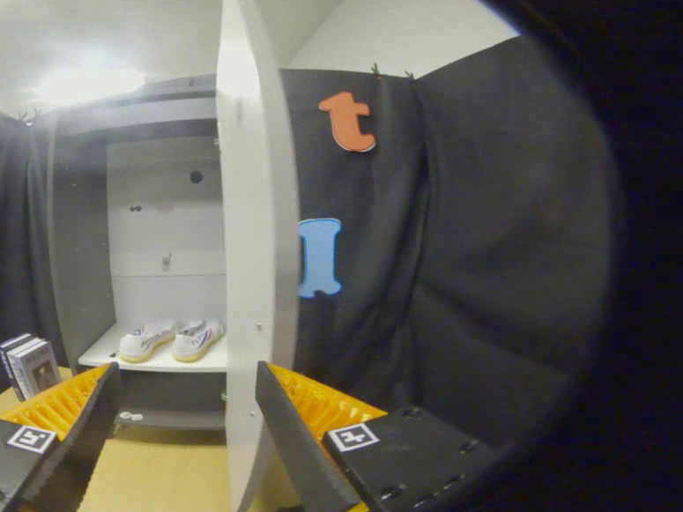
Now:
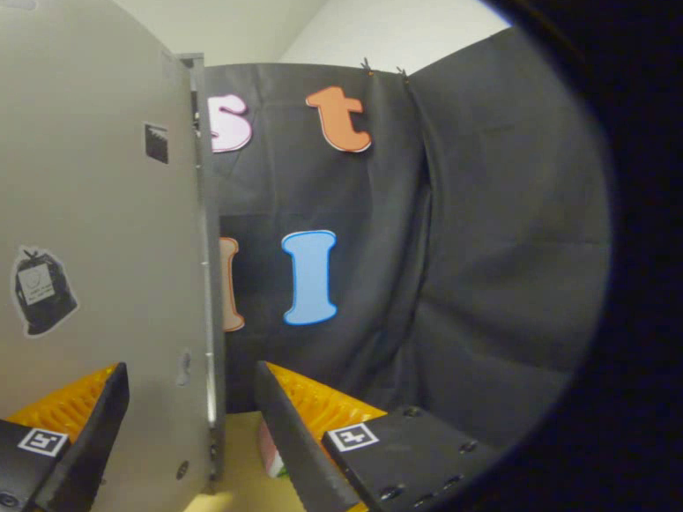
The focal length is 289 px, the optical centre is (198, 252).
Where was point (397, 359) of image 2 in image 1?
[395, 334]
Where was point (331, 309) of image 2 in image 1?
[337, 286]
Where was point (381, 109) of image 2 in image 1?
[387, 111]
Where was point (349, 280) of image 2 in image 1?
[352, 262]
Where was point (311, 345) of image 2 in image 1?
[319, 318]
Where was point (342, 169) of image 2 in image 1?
[349, 166]
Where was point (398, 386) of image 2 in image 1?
[397, 362]
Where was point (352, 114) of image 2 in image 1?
[360, 117]
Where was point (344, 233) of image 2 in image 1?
[348, 222]
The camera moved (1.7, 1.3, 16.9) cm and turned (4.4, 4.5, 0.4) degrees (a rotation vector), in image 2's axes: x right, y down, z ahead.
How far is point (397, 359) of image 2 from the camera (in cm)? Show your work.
Same point in image 1: (395, 334)
Lens distortion: too large to triangulate
Depth by eye ~ 77.1 cm
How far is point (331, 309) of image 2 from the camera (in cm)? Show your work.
Same point in image 1: (337, 286)
Lens distortion: too large to triangulate
Depth by eye ~ 80.3 cm
